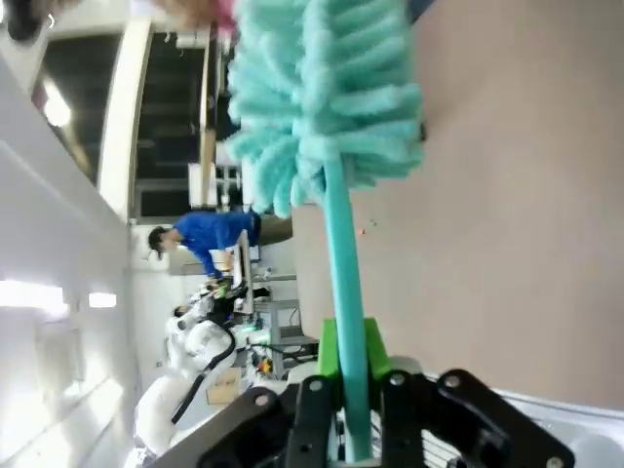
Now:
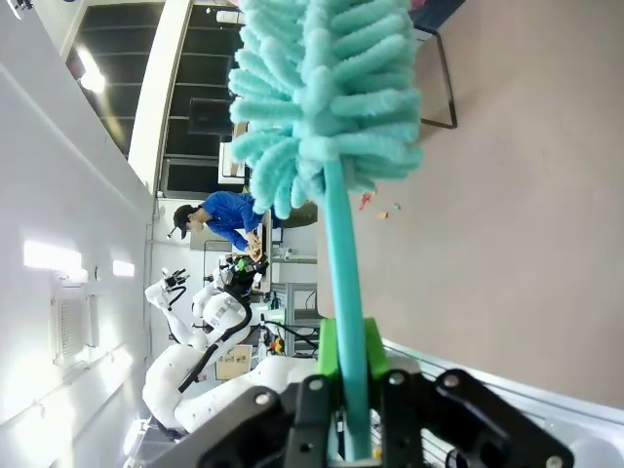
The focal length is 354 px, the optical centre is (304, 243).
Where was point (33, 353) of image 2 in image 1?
[23, 393]
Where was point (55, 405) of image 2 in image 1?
[50, 443]
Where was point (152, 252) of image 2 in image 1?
[130, 280]
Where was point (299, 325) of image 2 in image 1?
[286, 343]
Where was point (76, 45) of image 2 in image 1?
[40, 80]
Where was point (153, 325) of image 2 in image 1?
[139, 354]
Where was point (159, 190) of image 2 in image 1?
[132, 217]
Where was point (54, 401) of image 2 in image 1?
[48, 437]
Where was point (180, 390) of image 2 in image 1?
[173, 421]
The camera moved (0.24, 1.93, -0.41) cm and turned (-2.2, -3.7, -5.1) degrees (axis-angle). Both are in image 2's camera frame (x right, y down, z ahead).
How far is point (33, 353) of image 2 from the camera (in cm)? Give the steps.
Match in image 1: (23, 393)
Lens distortion: too large to triangulate
Depth ≈ 191.5 cm
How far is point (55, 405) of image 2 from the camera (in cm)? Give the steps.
Match in image 1: (50, 443)
Lens distortion: too large to triangulate
Depth ≈ 206.1 cm
